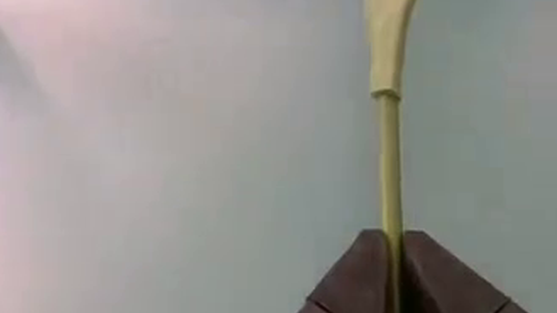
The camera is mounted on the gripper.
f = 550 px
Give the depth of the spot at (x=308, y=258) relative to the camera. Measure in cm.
Close to 19.8 cm.

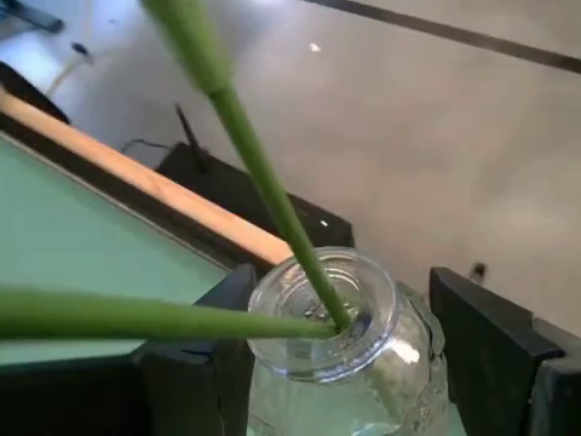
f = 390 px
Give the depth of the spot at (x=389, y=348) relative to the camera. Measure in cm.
Close to 9.4 cm.

